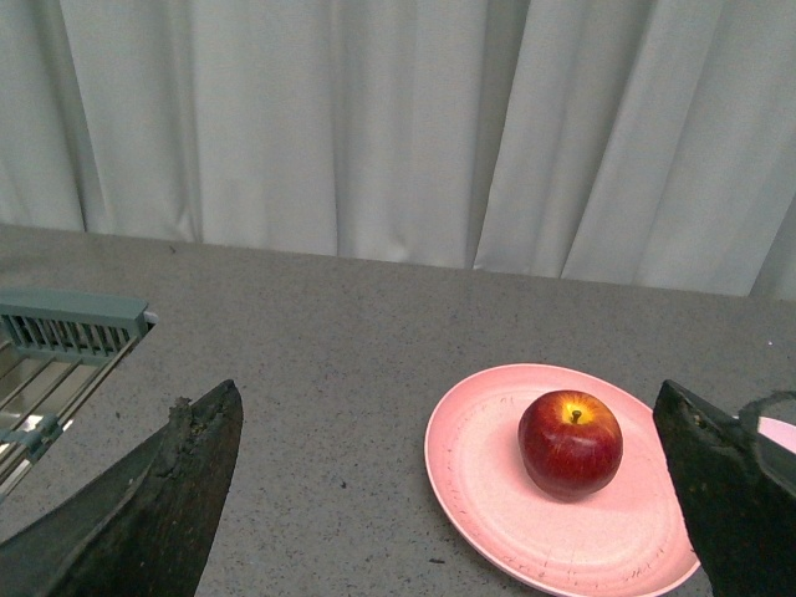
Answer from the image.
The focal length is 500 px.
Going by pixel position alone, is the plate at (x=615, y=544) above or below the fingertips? In the image, the plate at (x=615, y=544) is below the fingertips.
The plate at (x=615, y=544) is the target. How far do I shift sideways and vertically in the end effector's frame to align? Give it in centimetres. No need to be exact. It's 15 cm right and 27 cm down in the gripper's frame.
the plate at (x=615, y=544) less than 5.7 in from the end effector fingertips Nope.
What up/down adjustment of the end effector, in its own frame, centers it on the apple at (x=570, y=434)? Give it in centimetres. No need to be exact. For the arm to point straight at the apple at (x=570, y=434), its up/down shift in the gripper frame is 20 cm down.
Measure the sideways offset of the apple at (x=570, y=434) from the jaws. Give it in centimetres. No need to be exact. It comes to 12 cm right.
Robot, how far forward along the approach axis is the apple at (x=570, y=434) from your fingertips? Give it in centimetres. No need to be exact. Close to 19 cm.
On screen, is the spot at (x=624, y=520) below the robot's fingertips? Yep.
